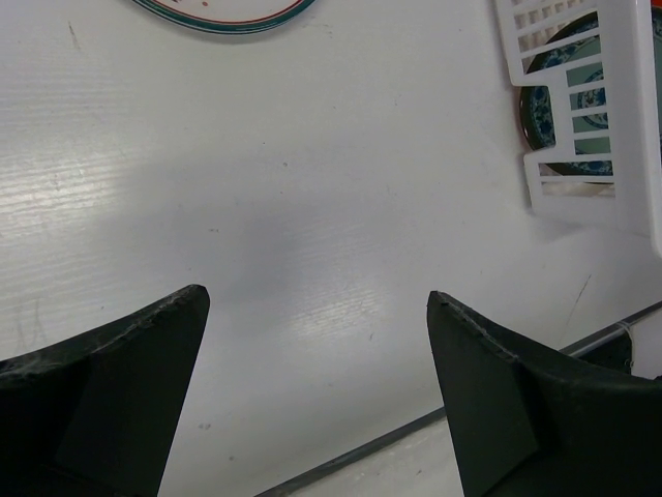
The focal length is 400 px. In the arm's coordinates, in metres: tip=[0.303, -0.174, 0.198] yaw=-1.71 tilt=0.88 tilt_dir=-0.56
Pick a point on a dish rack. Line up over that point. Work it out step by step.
Dish rack: pixel (624, 201)
Where the gripper would land: (221, 248)
Offset right in the image ≈ 0.306 m
Offset up in the image ≈ 0.038 m
Image right, in the arm's axes = (cos(yaw), sin(yaw)) = (cos(-1.71), sin(-1.71)) = (-0.139, -0.990)
Image up, in the arm's axes = (-sin(yaw), cos(yaw)) = (0.990, -0.139)
Move = offset right × image right + offset up × image up = 0.306 × (-0.139, -0.990) + 0.038 × (0.990, -0.139) = (-0.005, -0.308) m
New position = tip + move = (0.303, -0.174) + (-0.005, -0.308) = (0.298, -0.482) m
Length of the move = √((-0.005)² + (-0.308)²) = 0.308 m
Lined up to begin with (within 0.02 m)? 0.308 ≥ 0.02, so no
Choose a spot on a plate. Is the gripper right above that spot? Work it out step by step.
Plate: pixel (210, 16)
Where the gripper would land: (221, 248)
Offset right in the image ≈ -0.006 m
Offset up in the image ≈ 0.168 m
Image right, in the arm's axes = (cos(yaw), sin(yaw)) = (cos(-1.71), sin(-1.71)) = (-0.139, -0.990)
Image up, in the arm's axes = (-sin(yaw), cos(yaw)) = (0.990, -0.139)
Move = offset right × image right + offset up × image up = -0.006 × (-0.139, -0.990) + 0.168 × (0.990, -0.139) = (0.167, -0.017) m
New position = tip + move = (0.303, -0.174) + (0.167, -0.017) = (0.470, -0.191) m
Length of the move = √(0.167² + (-0.017)²) = 0.168 m
Lined up (within 0.02 m)? 0.168 ≥ 0.02, so no
